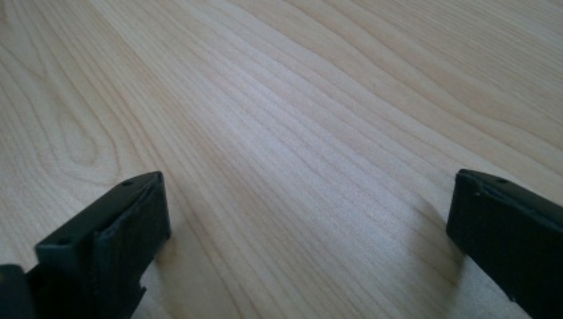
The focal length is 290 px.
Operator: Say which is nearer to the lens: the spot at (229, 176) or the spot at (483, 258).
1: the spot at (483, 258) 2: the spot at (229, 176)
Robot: 1
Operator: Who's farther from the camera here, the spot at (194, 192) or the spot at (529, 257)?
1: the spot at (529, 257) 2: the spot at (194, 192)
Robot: 2
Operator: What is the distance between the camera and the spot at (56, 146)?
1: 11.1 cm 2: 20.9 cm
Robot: 1
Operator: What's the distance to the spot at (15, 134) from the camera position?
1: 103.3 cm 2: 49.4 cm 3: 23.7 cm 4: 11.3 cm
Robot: 4
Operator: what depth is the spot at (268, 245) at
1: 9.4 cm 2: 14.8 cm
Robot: 1
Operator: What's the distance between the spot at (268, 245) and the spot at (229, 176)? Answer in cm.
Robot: 2.9 cm
